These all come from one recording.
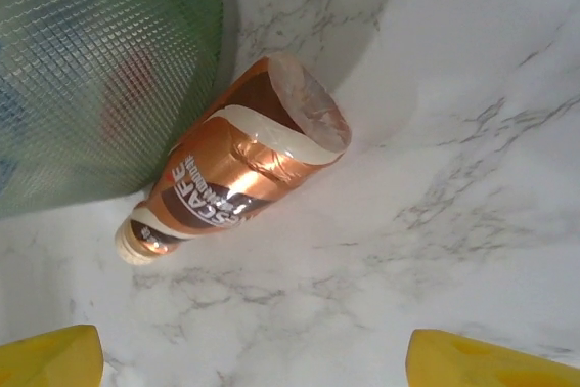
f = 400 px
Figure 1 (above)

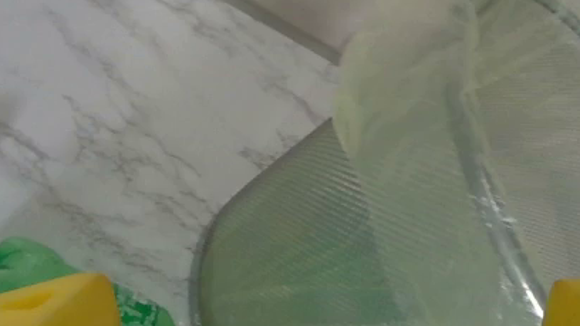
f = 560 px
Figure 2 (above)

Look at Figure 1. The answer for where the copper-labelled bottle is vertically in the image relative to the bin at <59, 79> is down.
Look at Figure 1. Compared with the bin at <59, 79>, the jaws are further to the right in the image.
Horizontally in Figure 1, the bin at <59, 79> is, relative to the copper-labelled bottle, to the left.
